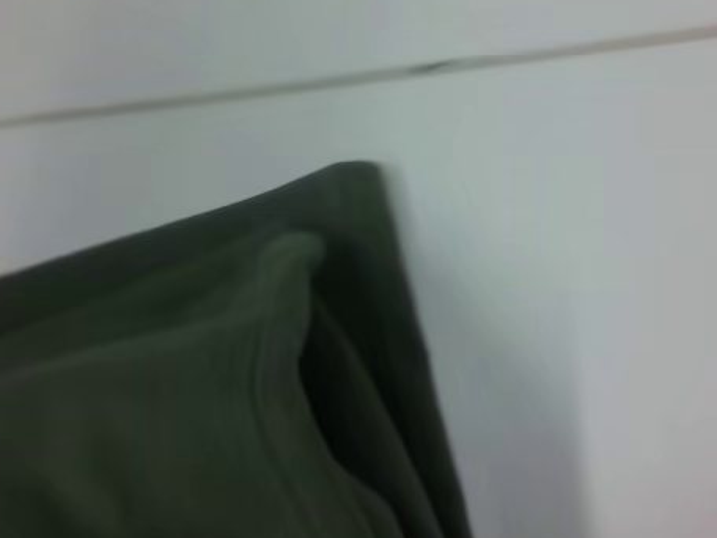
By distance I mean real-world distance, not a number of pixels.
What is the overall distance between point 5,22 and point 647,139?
0.246 meters

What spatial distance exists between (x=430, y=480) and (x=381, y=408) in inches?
0.95

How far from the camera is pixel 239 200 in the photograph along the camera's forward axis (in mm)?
297

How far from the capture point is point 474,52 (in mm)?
300

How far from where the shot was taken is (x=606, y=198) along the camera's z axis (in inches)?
10.43

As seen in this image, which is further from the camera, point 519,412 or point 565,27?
point 565,27

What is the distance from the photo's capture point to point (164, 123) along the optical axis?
1.053ft

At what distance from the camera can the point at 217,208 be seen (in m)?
0.298

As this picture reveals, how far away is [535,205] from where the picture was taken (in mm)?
270

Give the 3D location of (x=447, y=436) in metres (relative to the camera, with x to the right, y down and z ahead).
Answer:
(0.023, 0.043, 0.247)

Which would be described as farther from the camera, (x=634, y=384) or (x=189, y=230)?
(x=189, y=230)

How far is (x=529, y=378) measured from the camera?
0.248m

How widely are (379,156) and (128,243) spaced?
8.5cm

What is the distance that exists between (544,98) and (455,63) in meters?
0.032

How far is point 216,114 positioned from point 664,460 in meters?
0.176

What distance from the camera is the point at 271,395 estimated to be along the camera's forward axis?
26.5 centimetres

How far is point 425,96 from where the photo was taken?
29.7 centimetres

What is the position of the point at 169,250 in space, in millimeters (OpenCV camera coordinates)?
(-59, -6, 295)

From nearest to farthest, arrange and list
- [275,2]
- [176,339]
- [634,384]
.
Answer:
[634,384] → [176,339] → [275,2]

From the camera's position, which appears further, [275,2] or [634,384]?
[275,2]

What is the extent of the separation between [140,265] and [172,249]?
0.011 metres

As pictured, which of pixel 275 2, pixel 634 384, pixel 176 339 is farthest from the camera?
pixel 275 2

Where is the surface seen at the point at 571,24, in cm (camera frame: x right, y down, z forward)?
(6.5, -7.5, 29.5)
